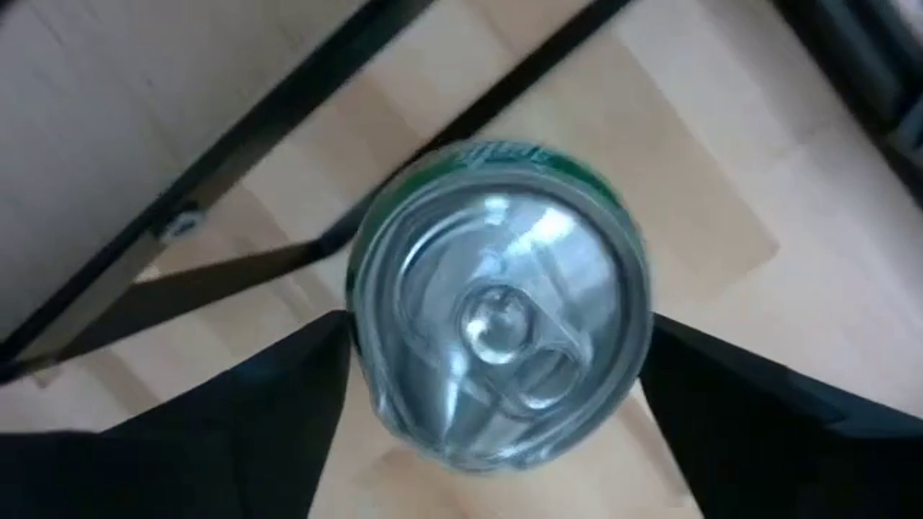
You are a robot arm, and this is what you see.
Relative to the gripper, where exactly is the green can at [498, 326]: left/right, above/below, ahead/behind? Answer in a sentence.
0.1 in to the left, 0.4 in up and 0.6 in back to get there.
